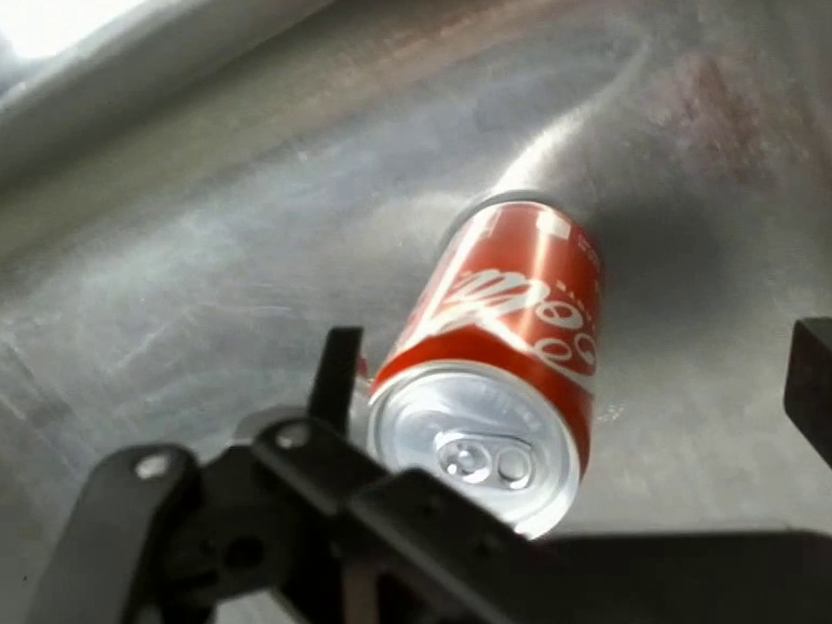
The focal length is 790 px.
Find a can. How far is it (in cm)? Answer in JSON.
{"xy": [478, 416], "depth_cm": 18.3}
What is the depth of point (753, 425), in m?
0.282
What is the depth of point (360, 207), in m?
0.284
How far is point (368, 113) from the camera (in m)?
0.267
